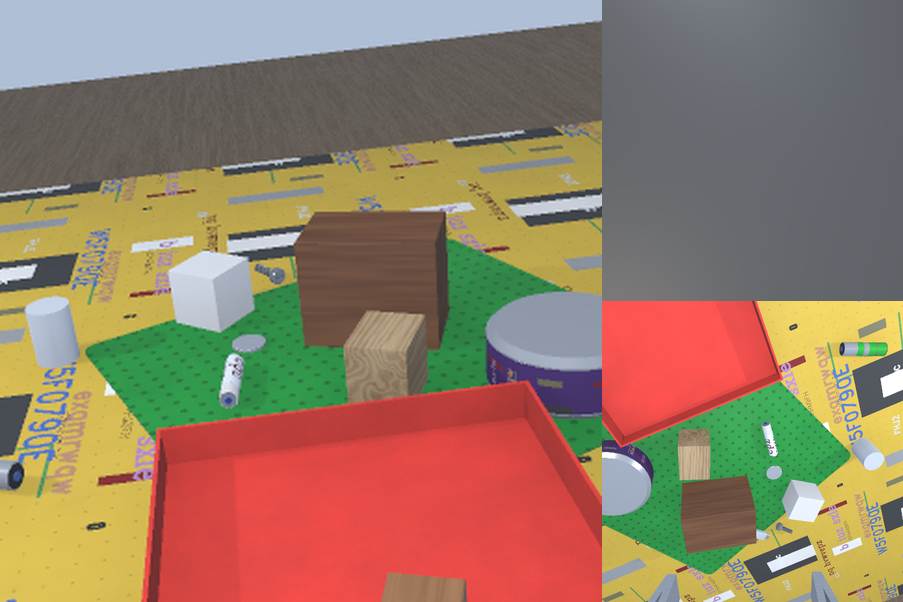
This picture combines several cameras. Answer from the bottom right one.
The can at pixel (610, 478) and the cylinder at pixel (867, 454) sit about 294 millimetres from each other.
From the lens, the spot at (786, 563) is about 517 millimetres away.
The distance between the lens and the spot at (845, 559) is 537 millimetres.
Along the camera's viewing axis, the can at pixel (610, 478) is 345 millimetres out.
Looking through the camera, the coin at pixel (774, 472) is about 416 millimetres away.
